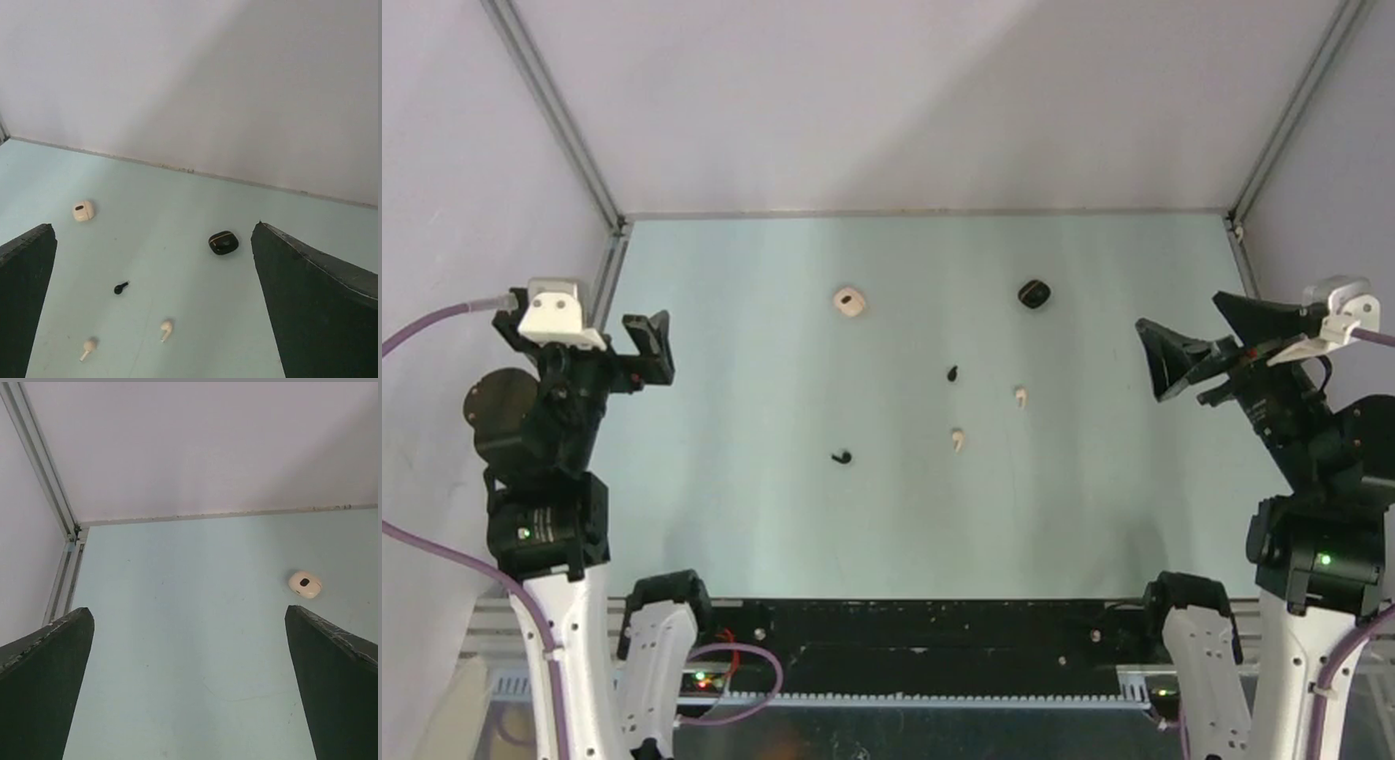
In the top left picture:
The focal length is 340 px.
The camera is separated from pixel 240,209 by 74 cm.
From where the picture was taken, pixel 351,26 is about 57 cm away.
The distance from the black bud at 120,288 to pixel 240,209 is 30 cm.
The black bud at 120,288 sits 60 cm from the camera.
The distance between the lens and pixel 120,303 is 58 cm.
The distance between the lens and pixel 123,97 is 80 cm.
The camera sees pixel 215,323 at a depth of 55 cm.
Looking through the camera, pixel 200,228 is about 70 cm away.
